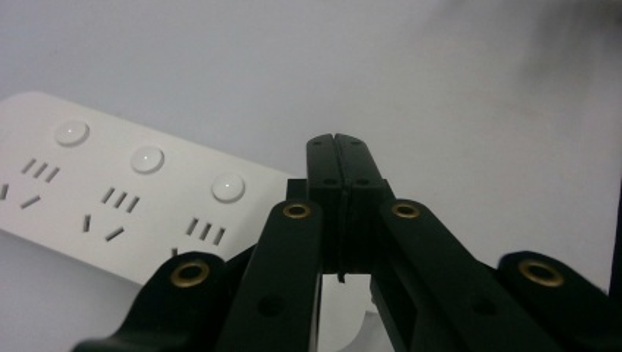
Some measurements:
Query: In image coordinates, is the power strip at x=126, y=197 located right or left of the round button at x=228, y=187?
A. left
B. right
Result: A. left
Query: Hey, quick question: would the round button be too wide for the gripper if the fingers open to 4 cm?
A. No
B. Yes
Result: A. No
